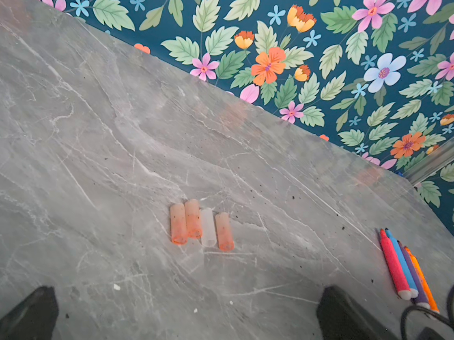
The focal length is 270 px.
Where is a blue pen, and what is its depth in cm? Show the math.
Pixel: (405, 266)
Edges: (389, 231), (416, 297)
Size in pixels = sqrt((416 - 389)**2 + (297 - 231)**2) = 71 px
Actual size ~ 10.9 cm
Distance = focal length * actual size / size in pixels = 270 * 10.9 / 71 = 41.5 cm
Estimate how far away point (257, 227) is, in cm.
33.7
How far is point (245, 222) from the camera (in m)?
0.333
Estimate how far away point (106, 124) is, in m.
0.327
